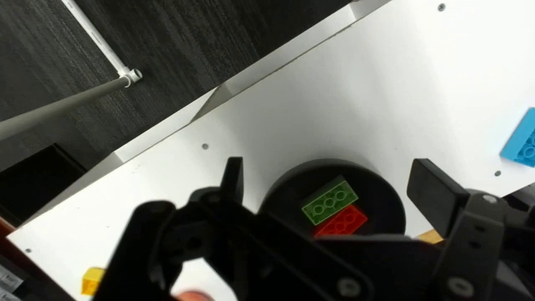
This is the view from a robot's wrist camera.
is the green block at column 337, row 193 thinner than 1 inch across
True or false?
false
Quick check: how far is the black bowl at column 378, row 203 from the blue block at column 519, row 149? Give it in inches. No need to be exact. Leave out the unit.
7
